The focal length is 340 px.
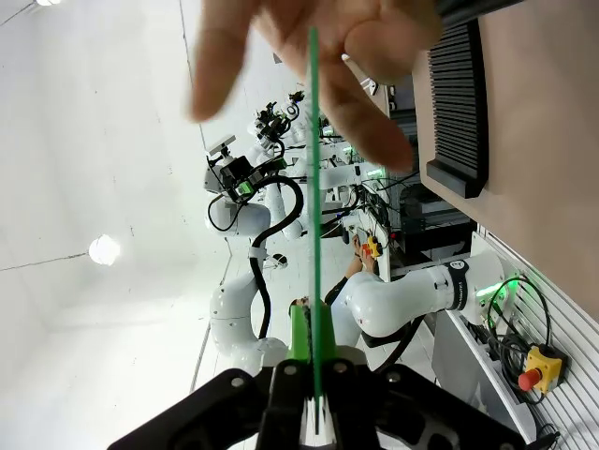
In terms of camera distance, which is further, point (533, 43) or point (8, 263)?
point (8, 263)

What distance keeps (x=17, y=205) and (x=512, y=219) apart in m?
5.055

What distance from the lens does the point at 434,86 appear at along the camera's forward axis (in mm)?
616

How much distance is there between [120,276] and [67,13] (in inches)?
163.48

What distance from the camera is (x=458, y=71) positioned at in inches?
19.80

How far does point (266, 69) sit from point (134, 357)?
3933 mm

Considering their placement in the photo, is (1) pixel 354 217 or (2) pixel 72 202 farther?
(2) pixel 72 202

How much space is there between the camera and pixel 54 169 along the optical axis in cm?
397.4

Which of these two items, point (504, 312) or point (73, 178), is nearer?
point (504, 312)

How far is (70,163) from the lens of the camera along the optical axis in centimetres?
401.7

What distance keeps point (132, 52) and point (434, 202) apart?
13.582 feet

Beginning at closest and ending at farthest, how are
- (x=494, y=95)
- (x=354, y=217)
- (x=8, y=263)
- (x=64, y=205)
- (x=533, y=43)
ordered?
(x=533, y=43) → (x=494, y=95) → (x=354, y=217) → (x=8, y=263) → (x=64, y=205)

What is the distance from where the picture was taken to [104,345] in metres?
3.502

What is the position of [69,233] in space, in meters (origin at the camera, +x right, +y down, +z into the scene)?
(-3.553, 0.048, 4.348)

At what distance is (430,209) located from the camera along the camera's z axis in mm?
2050

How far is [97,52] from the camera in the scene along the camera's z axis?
353.9cm

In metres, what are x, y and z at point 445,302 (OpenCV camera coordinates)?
(0.354, 0.174, 0.759)

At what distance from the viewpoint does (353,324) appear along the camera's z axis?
2.503 ft

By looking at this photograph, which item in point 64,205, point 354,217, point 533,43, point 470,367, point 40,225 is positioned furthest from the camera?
point 64,205

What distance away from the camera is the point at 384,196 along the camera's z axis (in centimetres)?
180.0

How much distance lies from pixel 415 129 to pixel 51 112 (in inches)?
184.94

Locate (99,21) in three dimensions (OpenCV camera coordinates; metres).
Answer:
(-2.729, -2.842, 3.358)

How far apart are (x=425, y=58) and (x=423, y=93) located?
8.6cm
